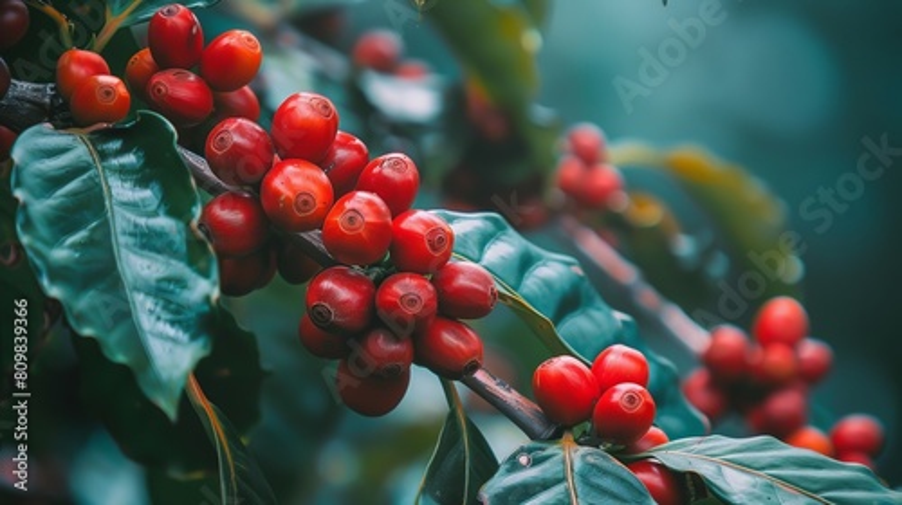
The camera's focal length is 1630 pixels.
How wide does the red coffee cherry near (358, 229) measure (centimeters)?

1.4 centimeters.

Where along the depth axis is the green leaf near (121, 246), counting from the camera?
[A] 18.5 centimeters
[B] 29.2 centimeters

B

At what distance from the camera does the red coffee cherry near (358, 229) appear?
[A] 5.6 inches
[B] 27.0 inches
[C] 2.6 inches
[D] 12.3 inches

D

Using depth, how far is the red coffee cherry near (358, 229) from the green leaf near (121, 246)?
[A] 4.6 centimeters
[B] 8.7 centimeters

A

